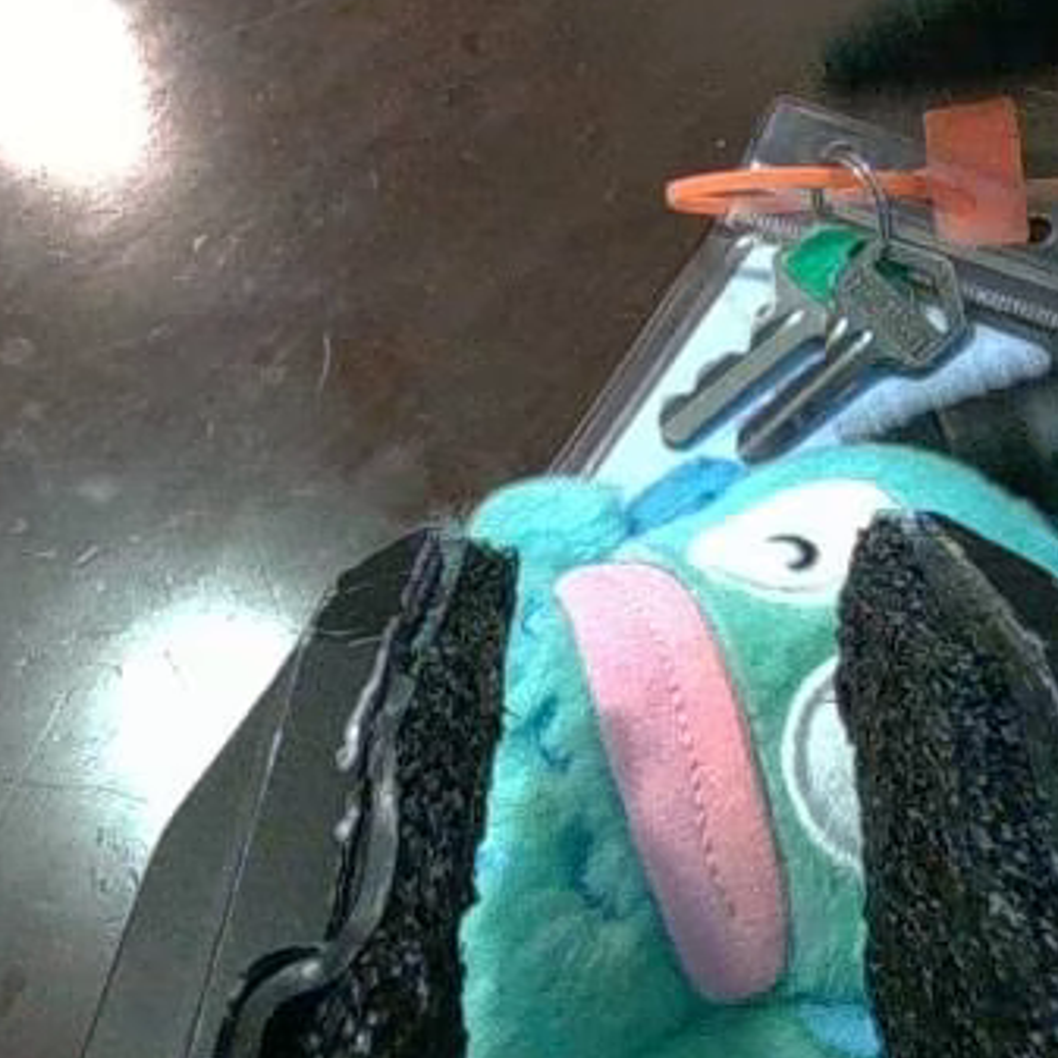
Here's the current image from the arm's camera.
Prompt: How wide is the orange tag from the gripper's point of view, in inches? Leave out the unit.
Response: 0.6

Prompt: What's the depth of the teal plush toy in this frame, in inches? Leave out the unit.
Response: 4.6

Prompt: Depth to the orange tag, please. Measure in inches. Leave out the unit.
Response: 8.1

